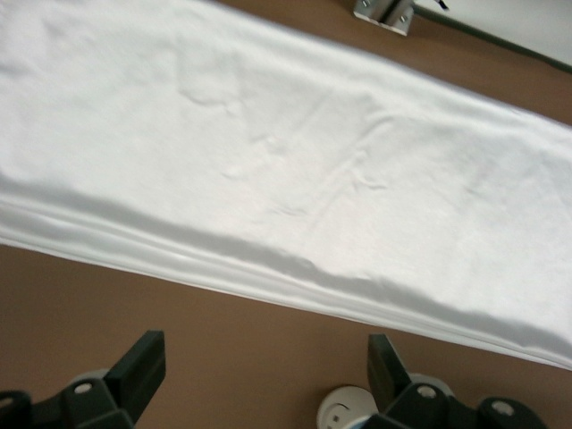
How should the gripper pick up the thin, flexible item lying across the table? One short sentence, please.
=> Pinch it gently by one edge and lift slowly so it doesn't bunch up.
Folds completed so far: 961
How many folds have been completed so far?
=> 961 folds
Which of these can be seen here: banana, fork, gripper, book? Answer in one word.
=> Gripper
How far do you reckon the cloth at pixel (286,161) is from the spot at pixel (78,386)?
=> approx 382mm
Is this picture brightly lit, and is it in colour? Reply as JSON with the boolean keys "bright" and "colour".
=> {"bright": true, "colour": true}
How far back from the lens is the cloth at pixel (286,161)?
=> Maybe 460mm.
